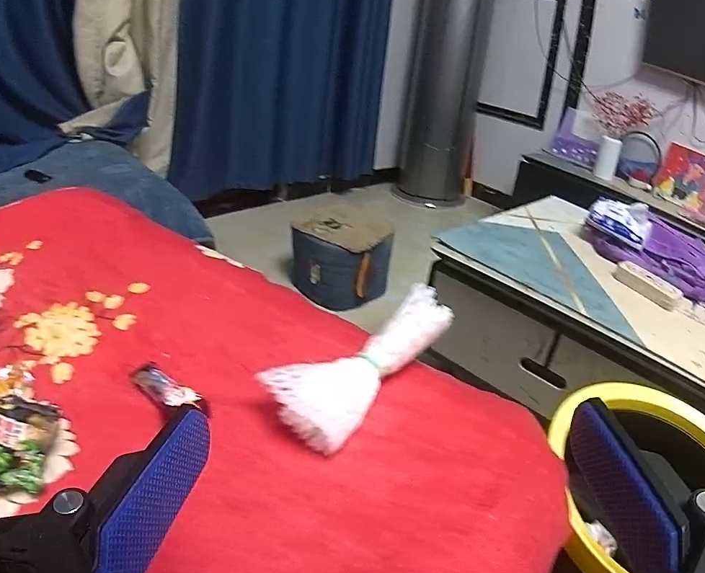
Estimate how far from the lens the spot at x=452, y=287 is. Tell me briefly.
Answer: Looking through the camera, the spot at x=452, y=287 is about 898 mm away.
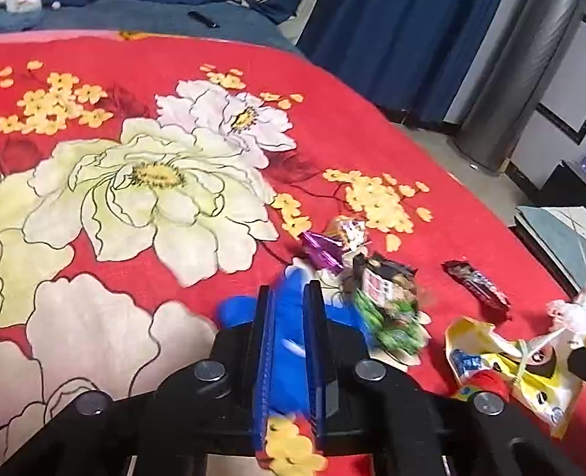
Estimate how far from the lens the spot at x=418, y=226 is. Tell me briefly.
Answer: Looking through the camera, the spot at x=418, y=226 is about 332 mm away.
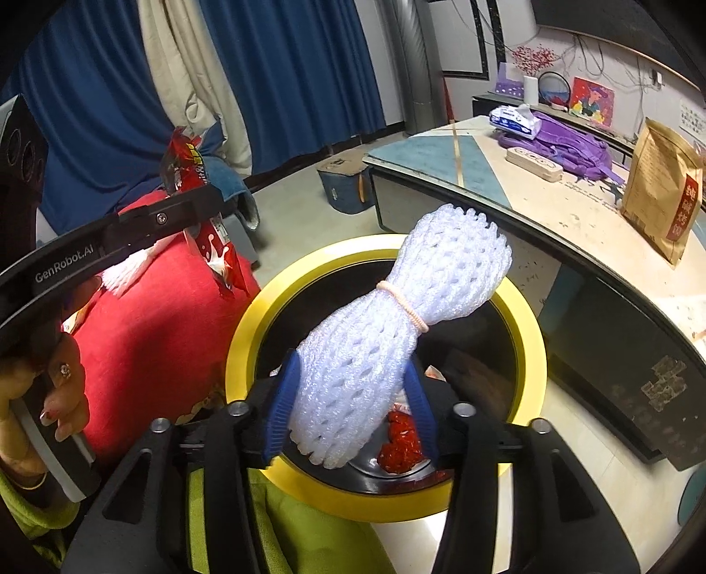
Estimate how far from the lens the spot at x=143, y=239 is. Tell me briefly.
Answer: Looking through the camera, the spot at x=143, y=239 is about 89 mm away.
